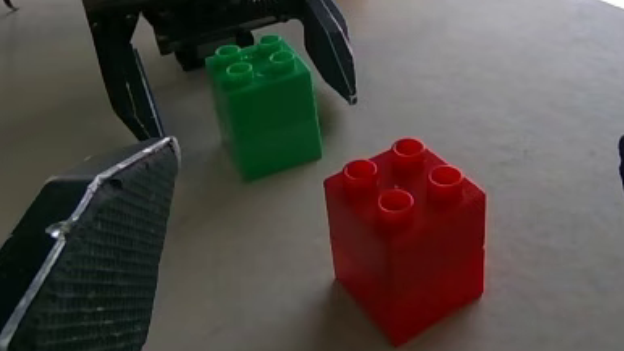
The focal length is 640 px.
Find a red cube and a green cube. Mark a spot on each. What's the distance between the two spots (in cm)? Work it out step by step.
Red cube: pixel (404, 212), depth ≈ 15.2 cm
Green cube: pixel (261, 83), depth ≈ 22.1 cm
Offset in the image plane ≈ 5.3 cm
Depth offset = 22.1 − 15.2 = 6.9 cm
Distance = √(offset in the image plane² + depth offset²) = √(5.3² + 6.9²) = 8.7 cm
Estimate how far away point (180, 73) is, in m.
0.30
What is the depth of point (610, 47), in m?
0.28
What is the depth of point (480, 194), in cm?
16.1
